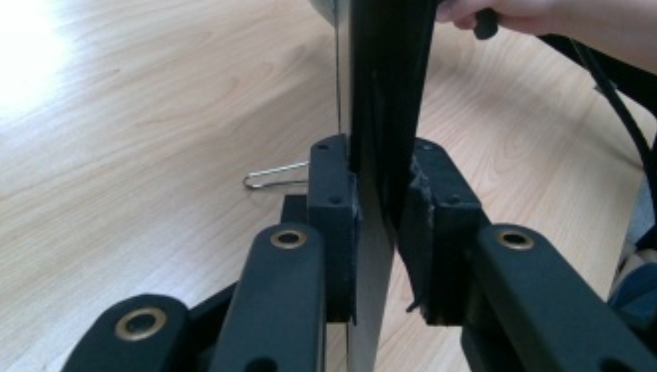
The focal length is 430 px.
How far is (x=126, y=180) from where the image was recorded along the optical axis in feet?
0.956

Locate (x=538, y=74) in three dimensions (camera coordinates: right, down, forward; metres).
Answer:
(0.265, -0.141, 0.535)

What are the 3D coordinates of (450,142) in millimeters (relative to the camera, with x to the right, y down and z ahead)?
(117, -42, 410)

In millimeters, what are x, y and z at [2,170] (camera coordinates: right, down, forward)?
(-205, -10, 271)

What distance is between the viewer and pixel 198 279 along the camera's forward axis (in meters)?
0.267

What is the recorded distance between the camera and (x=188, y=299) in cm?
25.8

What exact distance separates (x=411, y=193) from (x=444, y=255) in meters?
0.016

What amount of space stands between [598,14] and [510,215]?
0.647 ft

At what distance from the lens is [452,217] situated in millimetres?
80

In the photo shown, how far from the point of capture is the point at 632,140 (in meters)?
0.511

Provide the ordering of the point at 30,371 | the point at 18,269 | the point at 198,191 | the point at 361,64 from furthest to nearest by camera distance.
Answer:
1. the point at 198,191
2. the point at 18,269
3. the point at 30,371
4. the point at 361,64

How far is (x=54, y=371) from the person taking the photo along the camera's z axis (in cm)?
22.0

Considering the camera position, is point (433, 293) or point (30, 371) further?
point (30, 371)

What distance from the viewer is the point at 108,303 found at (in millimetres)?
244

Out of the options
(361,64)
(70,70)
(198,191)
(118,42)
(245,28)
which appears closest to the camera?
(361,64)

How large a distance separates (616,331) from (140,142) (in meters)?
0.314

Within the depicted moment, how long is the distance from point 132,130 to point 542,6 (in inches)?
14.50

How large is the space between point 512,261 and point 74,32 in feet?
1.318

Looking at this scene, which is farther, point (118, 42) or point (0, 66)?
point (118, 42)

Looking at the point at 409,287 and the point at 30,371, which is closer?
the point at 30,371

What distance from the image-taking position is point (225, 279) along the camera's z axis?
0.272 metres

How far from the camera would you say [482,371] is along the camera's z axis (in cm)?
7.3

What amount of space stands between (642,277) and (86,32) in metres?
0.530
